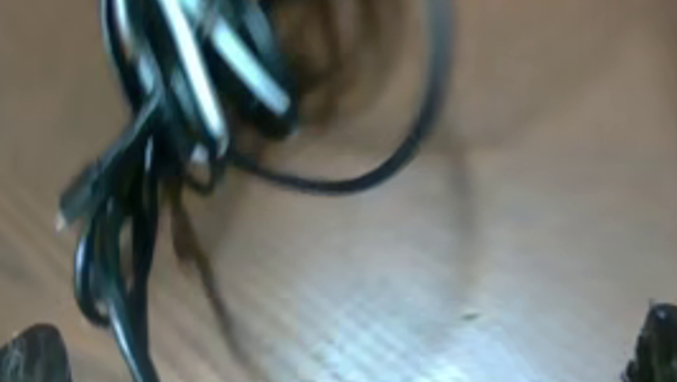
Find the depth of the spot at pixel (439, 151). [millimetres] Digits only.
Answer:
253
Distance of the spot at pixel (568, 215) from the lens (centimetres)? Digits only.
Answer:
23.7
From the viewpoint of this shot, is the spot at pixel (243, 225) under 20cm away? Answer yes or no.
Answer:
no
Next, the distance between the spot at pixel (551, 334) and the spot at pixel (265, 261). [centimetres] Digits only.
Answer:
9.2
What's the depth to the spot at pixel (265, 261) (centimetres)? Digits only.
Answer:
27.3
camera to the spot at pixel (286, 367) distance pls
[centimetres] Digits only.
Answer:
26.8
